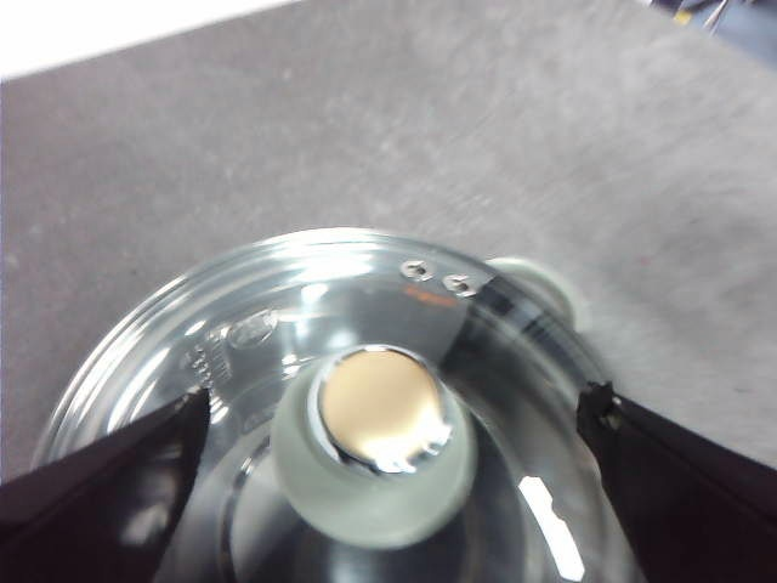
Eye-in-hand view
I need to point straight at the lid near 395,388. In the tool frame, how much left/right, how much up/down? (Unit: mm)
left: 1 mm, down: 23 mm
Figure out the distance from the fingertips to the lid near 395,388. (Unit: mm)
~52 mm
